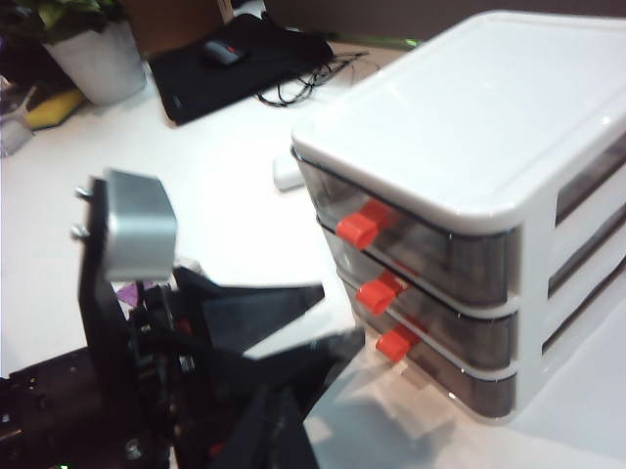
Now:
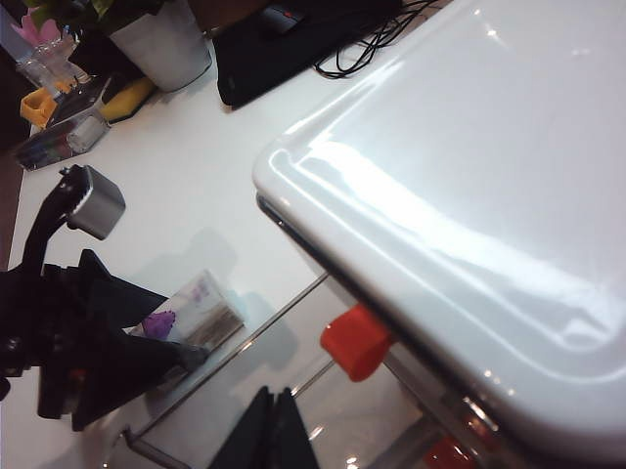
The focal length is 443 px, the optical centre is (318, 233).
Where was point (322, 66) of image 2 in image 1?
[265, 96]
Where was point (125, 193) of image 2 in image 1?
[65, 195]
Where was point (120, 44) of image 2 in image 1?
[57, 55]
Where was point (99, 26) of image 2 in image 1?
[38, 35]
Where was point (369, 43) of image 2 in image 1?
[306, 82]
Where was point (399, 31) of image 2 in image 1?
[332, 76]
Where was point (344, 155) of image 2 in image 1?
[365, 127]
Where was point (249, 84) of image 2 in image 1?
[195, 104]
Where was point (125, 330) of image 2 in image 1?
hidden
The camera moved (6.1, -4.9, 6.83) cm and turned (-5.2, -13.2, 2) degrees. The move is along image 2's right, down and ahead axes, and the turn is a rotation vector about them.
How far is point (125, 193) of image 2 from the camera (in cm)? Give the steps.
Match in image 1: (65, 195)
Lens distortion: small
Without the rotation = (65, 195) rotated by (5.2, 13.2, -2) degrees = (183, 166)
Shift in x = 183 - 125 = 58 px
Pixels from centre = 183 - 318 = -135 px
Depth = (focal length × move right - pixels from centre × move ahead) / shift = (443 × 6.1 - (-135) × 6.83) / 58 = (2702.3 - (-922.05)) / 58 = 3624.35 / 58 = 62.5 cm
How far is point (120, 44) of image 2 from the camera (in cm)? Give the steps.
Match in image 1: (57, 55)
Lens distortion: small
Without the rotation = (57, 55) rotated by (5.2, 13.2, -2) degrees = (167, 35)
Shift in x = 167 - 120 = 47 px
Pixels from centre = 167 - 318 = -151 px
Depth = (focal length × move right - pixels from centre × move ahead) / shift = (443 × 6.1 - (-151) × 6.83) / 47 = (2702.3 - (-1031.33)) / 47 = 3733.63 / 47 = 79.4 cm
